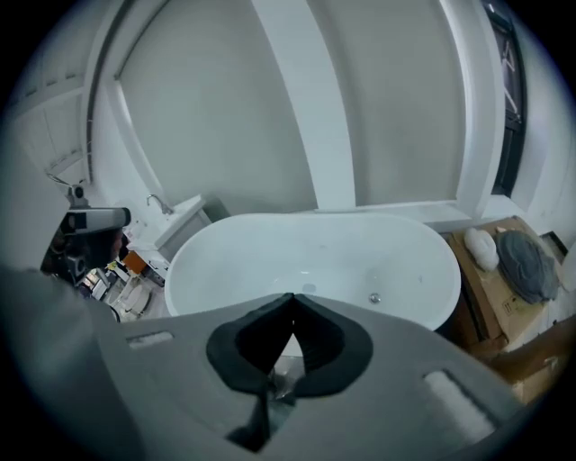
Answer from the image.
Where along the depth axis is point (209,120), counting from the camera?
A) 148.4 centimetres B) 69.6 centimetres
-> B) 69.6 centimetres
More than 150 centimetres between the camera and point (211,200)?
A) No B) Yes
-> A) No
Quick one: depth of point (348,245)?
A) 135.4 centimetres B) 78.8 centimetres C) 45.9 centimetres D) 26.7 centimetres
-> B) 78.8 centimetres
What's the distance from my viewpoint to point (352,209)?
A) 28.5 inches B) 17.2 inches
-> A) 28.5 inches
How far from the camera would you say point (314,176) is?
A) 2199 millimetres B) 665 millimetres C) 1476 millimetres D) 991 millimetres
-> B) 665 millimetres
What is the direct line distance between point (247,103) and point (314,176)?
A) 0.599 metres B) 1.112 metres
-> A) 0.599 metres
